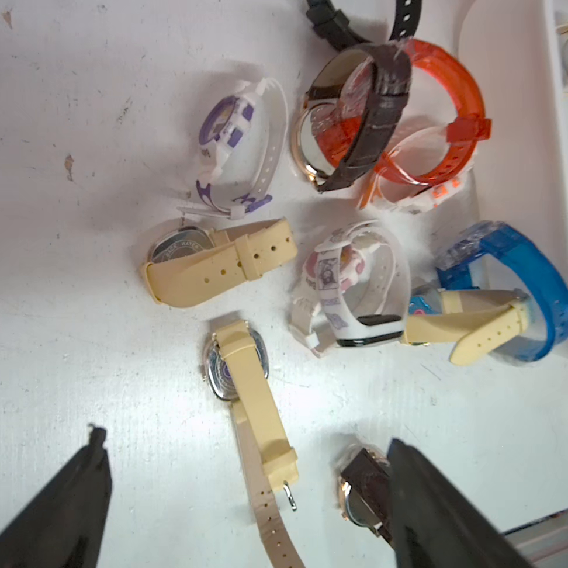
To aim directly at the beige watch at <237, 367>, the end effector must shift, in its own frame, down.
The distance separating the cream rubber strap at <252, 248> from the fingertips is 73 mm.
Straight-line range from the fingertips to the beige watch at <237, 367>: 95 mm.
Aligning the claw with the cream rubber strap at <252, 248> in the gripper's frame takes 3 mm to the right and 20 mm up.
